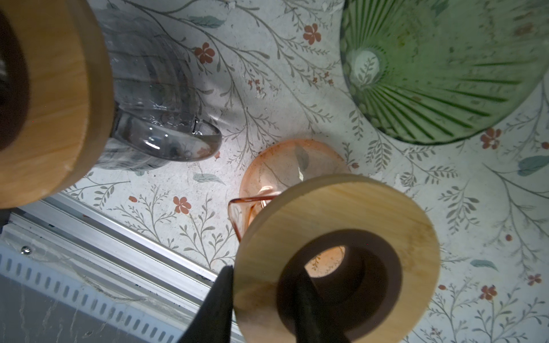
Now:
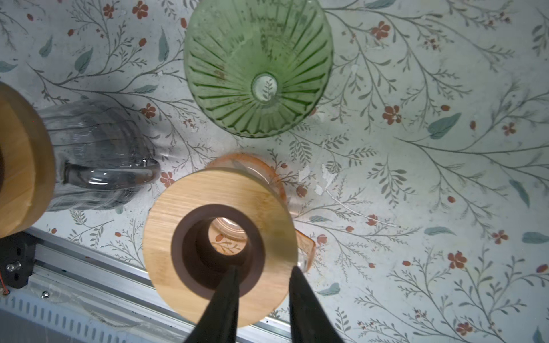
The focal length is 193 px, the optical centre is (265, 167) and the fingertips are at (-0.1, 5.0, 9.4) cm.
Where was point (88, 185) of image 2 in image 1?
[139, 145]
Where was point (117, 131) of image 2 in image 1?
[171, 72]
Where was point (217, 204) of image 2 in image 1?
[363, 230]
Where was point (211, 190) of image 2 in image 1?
[362, 210]
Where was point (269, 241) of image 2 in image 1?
[408, 282]
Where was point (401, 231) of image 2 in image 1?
[449, 257]
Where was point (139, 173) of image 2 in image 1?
[202, 144]
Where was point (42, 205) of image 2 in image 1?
[85, 169]
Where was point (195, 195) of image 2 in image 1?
[336, 213]
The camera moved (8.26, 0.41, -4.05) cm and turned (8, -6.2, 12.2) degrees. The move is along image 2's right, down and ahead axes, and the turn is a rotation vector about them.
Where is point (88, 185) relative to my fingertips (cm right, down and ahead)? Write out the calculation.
In image 1: (139, 145)
Lens distortion: small
Without the rotation = (139, 145) rotated by (-8, 6.2, -12.2) degrees = (168, 196)
Disparity in x = 168 - 88 = 80 px
Pixels from centre = 168 - 265 = -97 px
Depth = (focal length · move right - pixels from centre · move ahead) / disparity = (193 · 8.26 - (-97) · (-4.05)) / 80 = (1594.18 - 392.85) / 80 = 1201.33 / 80 = 15.0 cm
Right of the camera = (x - centre x) · depth / focal length = (88 - 265) · 15.0 / 193 = -13.8 cm
Down from the camera = (y - centre y) · depth / focal length = (185 - 167) · 15.0 / 193 = 1.4 cm
From the fingertips = (right, down, depth) - fingertips = (-13.8, 1.4, 15.0) - (-0.1, 5.0, 9.4) = (-13.7, -3.6, 5.6) cm
Would closing now pinch that exact spot? no
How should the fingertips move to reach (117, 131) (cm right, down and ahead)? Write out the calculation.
In image 1: (171, 72)
Lens distortion: small
Without the rotation = (171, 72) rotated by (-8, 6.2, -12.2) degrees = (186, 124)
Disparity in x = 186 - 117 = 69 px
Pixels from centre = 186 - 265 = -79 px
Depth = (focal length · move right - pixels from centre · move ahead) / disparity = (193 · 8.26 - (-79) · (-4.05)) / 69 = (1594.18 - 319.95) / 69 = 1274.23 / 69 = 18.5 cm
Right of the camera ≈ -14.1 cm
Down from the camera ≈ -3.2 cm
From the fingertips = (right, down, depth) - fingertips = (-14.1, -3.2, 18.5) - (-0.1, 5.0, 9.4) = (-14.0, -8.2, 9.1) cm
Would closing now pinch that exact spot? no
